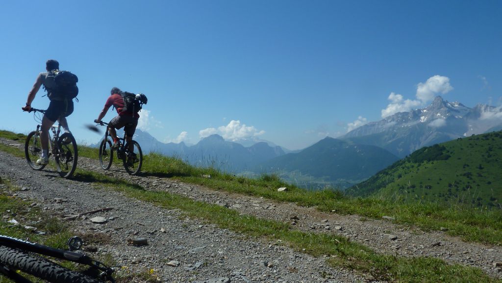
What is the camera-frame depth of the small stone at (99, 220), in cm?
571.5
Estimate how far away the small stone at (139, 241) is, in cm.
470.3
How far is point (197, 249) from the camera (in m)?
4.641
